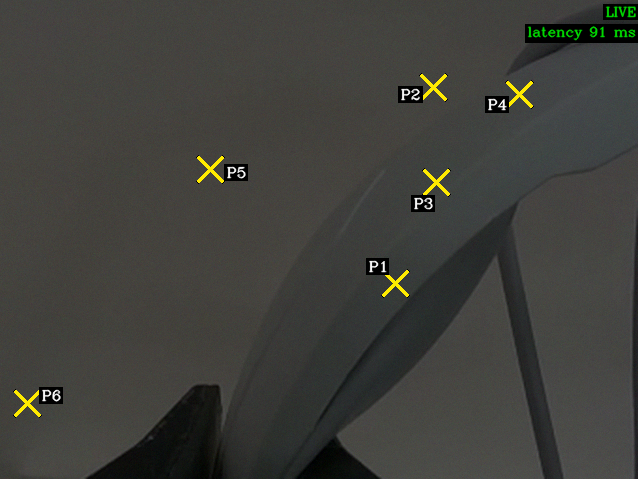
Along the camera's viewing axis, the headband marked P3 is 9.4 centimeters out.
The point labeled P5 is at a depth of 46.5 centimeters.
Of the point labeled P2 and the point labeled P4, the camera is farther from the point labeled P2.
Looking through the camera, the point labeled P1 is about 9.3 centimeters away.
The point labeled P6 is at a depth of 63.5 centimeters.
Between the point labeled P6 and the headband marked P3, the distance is 62.7 centimeters.
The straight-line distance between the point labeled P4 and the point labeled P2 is 32.8 centimeters.
